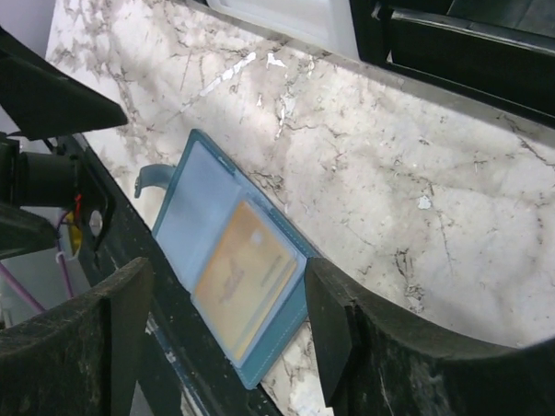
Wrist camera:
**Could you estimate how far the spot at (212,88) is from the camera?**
292 millimeters.

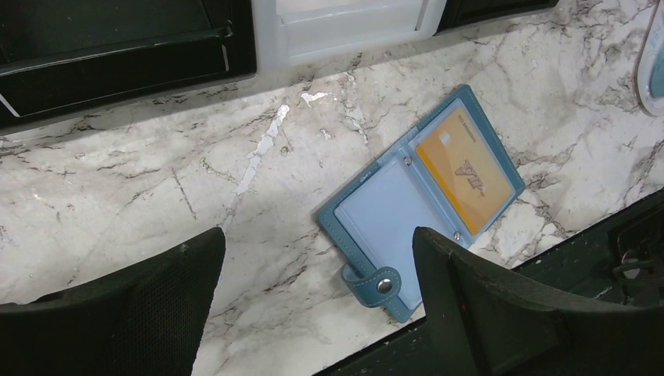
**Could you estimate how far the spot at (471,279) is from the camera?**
89 millimeters.

